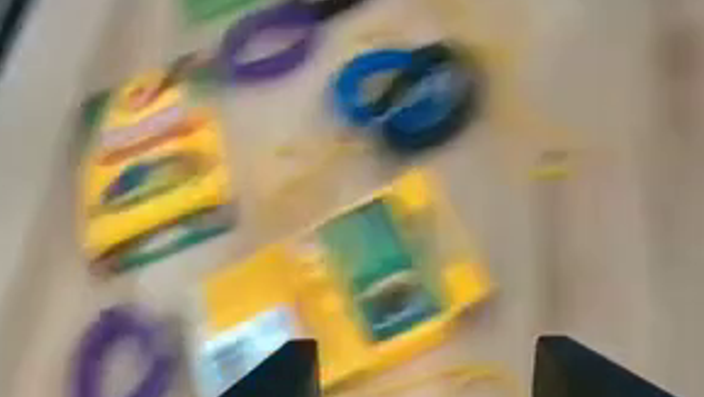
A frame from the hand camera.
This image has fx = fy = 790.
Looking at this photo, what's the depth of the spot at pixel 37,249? Approx. 15.3 inches.
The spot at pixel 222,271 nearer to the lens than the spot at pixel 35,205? Yes.
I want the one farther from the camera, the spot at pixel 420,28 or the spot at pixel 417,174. The spot at pixel 420,28.
